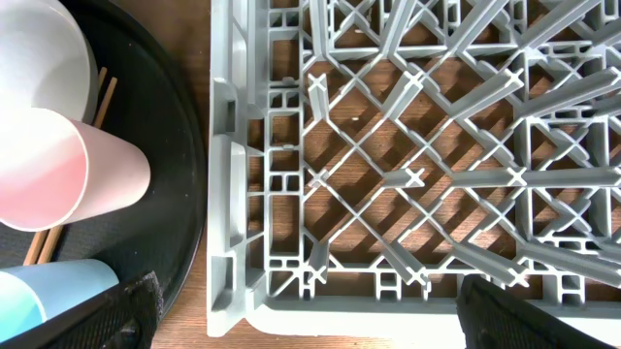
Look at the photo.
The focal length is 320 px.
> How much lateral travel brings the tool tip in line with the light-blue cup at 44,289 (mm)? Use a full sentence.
The TCP must translate sideways to align with the light-blue cup at 44,289, by 174 millimetres left.
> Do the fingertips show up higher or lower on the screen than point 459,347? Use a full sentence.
In the picture, the fingertips appear higher than point 459,347.
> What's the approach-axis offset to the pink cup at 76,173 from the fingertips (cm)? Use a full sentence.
Along where the gripper points, the separation between its tips and the pink cup at 76,173 is 16.2 centimetres.
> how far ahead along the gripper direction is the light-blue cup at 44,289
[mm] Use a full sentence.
The remaining forward travel before the fingers are even with the light-blue cup at 44,289 is 82 millimetres.
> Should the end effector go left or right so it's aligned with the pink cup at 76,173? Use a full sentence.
Horizontally, the pink cup at 76,173 is offset from the gripper to the left.
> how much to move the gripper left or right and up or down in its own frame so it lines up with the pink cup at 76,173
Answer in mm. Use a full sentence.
In the gripper's frame, pointing the fingers straight at the pink cup at 76,173 calls for a shift of 192 millimetres left and 35 millimetres down.
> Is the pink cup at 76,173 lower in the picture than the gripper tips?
No.
